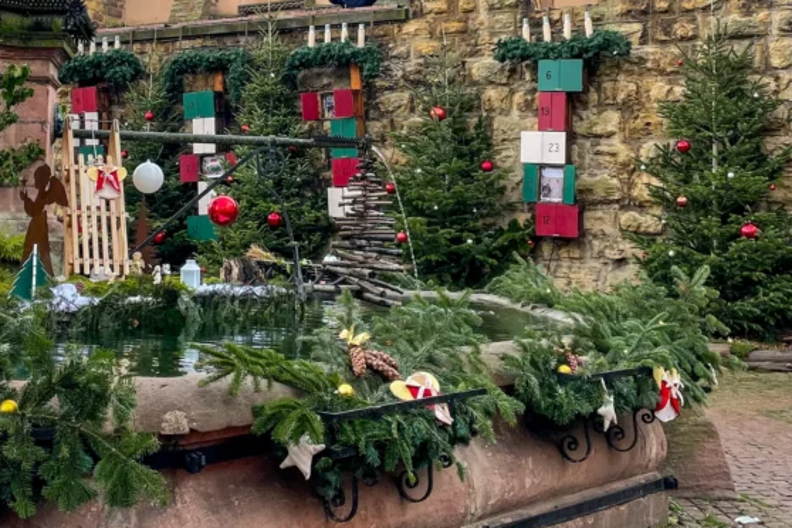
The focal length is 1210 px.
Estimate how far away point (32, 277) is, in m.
6.027
